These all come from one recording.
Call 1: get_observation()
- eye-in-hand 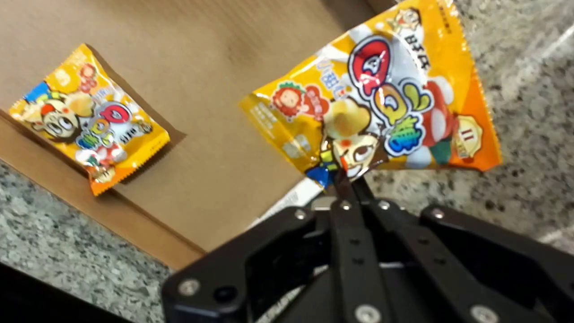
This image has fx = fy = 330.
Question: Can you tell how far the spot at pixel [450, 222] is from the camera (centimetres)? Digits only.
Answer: 11.6

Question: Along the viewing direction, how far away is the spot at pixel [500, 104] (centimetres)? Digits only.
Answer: 22.9

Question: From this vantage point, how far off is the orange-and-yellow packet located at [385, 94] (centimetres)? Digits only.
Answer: 14.1

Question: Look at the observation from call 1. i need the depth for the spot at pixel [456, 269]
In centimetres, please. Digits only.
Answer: 8.5

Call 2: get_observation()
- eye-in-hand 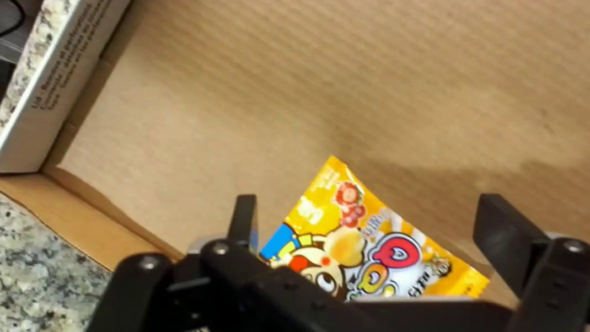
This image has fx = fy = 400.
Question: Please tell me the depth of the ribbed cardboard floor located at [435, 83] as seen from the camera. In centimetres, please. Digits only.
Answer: 24.0

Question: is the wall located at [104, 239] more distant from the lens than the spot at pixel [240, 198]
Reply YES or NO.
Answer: YES

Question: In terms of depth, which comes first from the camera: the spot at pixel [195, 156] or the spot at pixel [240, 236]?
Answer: spot at pixel [240, 236]

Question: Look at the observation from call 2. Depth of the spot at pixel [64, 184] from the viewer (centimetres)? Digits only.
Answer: 25.6

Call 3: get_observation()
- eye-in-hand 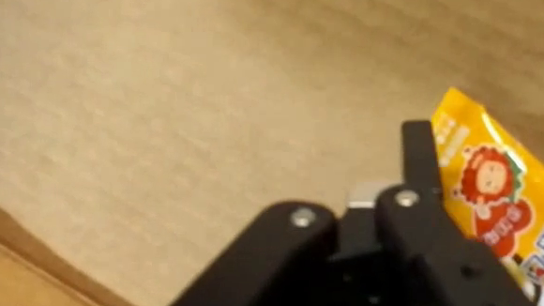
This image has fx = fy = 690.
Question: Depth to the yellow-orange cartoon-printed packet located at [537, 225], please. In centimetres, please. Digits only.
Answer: 14.5

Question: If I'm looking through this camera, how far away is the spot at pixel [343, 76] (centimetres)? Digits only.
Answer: 18.5

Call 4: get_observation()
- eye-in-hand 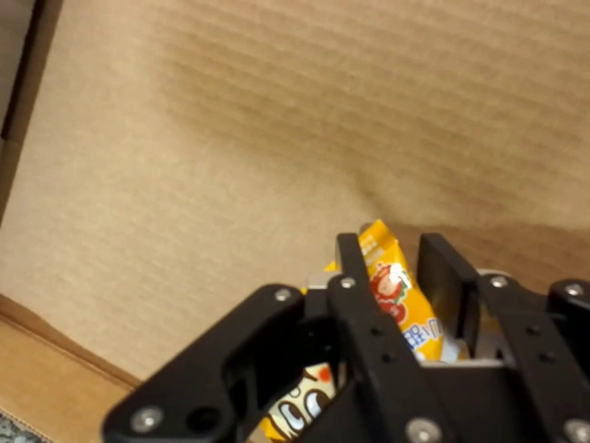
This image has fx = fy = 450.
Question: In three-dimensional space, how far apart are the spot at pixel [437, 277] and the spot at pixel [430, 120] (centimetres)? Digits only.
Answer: 5.9

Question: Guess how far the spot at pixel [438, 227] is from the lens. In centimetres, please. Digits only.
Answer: 17.0

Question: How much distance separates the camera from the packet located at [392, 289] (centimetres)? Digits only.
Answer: 15.2

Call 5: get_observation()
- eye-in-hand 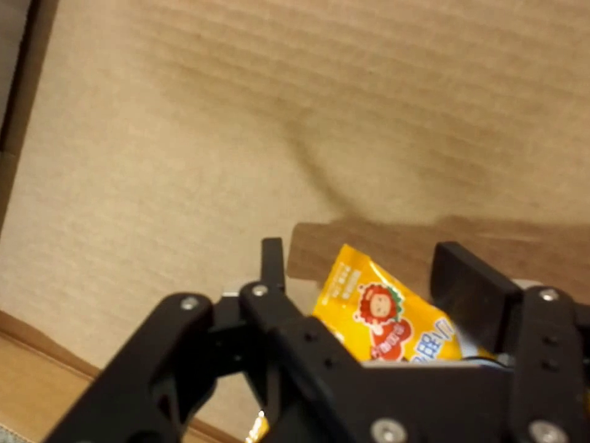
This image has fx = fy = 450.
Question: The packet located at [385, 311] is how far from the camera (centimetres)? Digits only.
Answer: 15.6

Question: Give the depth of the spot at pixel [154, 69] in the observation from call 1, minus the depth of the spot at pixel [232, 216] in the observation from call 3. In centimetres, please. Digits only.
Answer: 10.1

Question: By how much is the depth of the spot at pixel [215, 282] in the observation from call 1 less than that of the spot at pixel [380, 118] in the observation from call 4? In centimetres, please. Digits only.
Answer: 8.5

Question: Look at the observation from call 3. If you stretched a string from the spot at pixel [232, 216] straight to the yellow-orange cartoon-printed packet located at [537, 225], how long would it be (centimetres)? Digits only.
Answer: 9.1

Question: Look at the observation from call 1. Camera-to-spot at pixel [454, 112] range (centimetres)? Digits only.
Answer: 13.8

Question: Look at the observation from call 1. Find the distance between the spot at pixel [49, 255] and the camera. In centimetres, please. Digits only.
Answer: 37.2

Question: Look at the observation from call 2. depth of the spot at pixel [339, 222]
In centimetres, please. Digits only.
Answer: 23.0

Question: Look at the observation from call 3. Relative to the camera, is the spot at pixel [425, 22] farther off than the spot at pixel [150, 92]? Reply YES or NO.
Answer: NO

